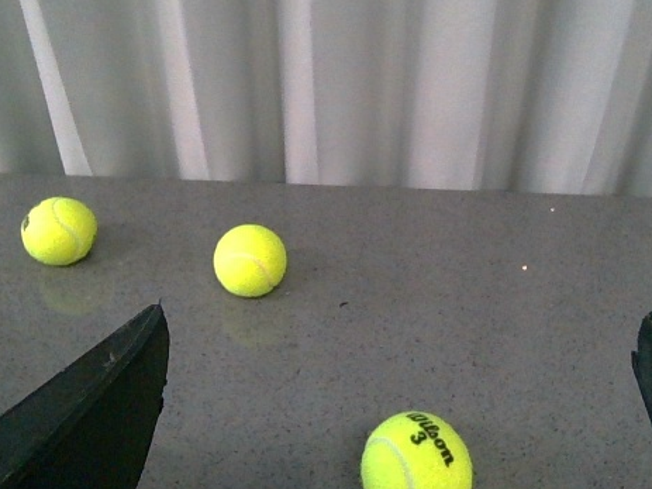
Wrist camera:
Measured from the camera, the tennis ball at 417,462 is 32 cm away.
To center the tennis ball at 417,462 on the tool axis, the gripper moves 3 cm right and 22 cm down.
